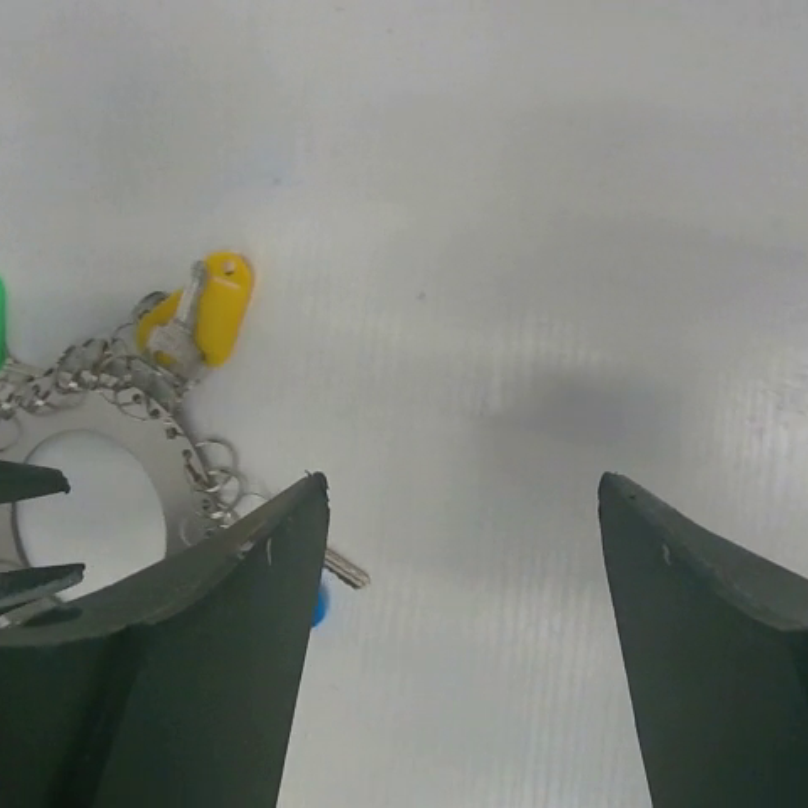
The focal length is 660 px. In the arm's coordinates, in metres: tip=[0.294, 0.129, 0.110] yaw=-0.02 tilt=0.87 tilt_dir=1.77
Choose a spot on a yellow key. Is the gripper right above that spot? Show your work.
Yellow key: at (224, 302)
Going straight down, the gripper lands at: (532, 450)
Gap right in the image ~ -0.125 m
Gap up in the image ~ 0.059 m
Image right, in the arm's axes = (cos(yaw), sin(yaw)) = (cos(-0.02), sin(-0.02)) = (1.000, -0.020)
Image up, in the arm's axes = (-sin(yaw), cos(yaw)) = (0.020, 1.000)
Move = gap right * image right + gap up * image up = -0.125 * (1.000, -0.020) + 0.059 * (0.020, 1.000) = (-0.124, 0.061) m
Target = tip + move = (0.294, 0.129) + (-0.124, 0.061) = (0.170, 0.190) m
Distance to move = sqrt((-0.124)**2 + 0.061**2) = 0.138 m
Lined up (within 0.02 m)? 0.138 >= 0.02, so no
